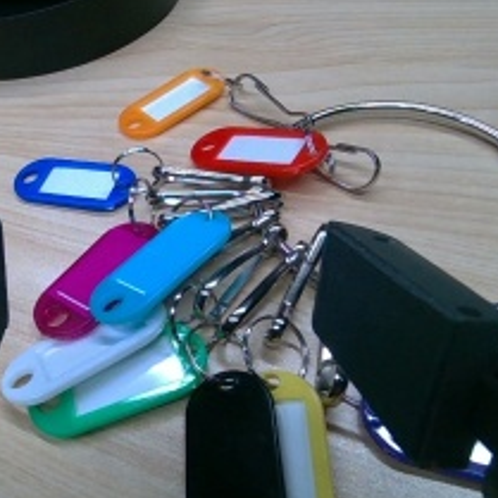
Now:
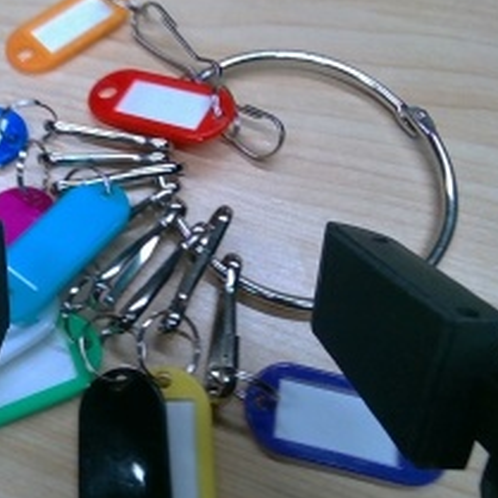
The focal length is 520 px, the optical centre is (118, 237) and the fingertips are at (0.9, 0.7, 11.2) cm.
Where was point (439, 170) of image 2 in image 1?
out of view
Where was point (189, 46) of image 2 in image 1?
[281, 105]
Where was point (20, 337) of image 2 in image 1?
[127, 340]
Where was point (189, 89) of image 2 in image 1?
[283, 135]
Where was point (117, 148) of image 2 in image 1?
[219, 189]
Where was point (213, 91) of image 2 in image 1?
[305, 133]
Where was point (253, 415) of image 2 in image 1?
[369, 423]
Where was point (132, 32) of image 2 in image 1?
[229, 101]
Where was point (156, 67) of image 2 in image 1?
[252, 125]
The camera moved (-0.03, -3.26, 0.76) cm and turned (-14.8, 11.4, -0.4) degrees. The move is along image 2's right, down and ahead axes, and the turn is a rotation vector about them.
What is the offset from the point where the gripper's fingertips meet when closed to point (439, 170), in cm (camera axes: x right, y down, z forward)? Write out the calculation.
In image 1: out of view, so can't triangulate
Estimated depth ≈ 15.2 cm
Right of the camera = (x - centre x) * depth / focal length = (439 - 118) * 15.2 / 520 = 9.4 cm
Down from the camera = (y - centre y) * depth / focal length = (170 - 237) * 15.2 / 520 = -2.0 cm
From the fingertips = (right, down, depth) - fingertips = (9.4, -2.0, 15.2) - (0.9, 0.7, 11.2) = (8.5, -2.7, 4.0) cm
If I closed now, would that point be between the fingertips? no
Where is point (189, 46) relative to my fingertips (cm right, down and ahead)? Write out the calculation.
In image 1: (281, 105)
Lens distortion: small
With the camera's turn undone = (281, 105) rotated by (14.8, -11.4, 0.4) degrees = (185, -41)
Shift in y = -41 - 46 = -87 px
Pixels from centre = -41 - 237 = -278 px
Depth = (focal length * move down - pixels from centre * move ahead) / shift = (520 * (-3.26) - (-278) * 0.76) / (-87) = (-1695.2 - (-211.28)) / (-87) = -1483.92 / (-87) = 17.1 cm
Right of the camera = (x - centre x) * depth / focal length = (189 - 118) * 17.1 / 520 = 2.3 cm
Down from the camera = (y - centre y) * depth / focal length = (46 - 237) * 17.1 / 520 = -6.3 cm
From the fingertips = (right, down, depth) - fingertips = (2.3, -6.3, 17.1) - (0.9, 0.7, 11.2) = (1.4, -7.0, 5.9) cm
If I closed now, would that point be between the fingertips? no
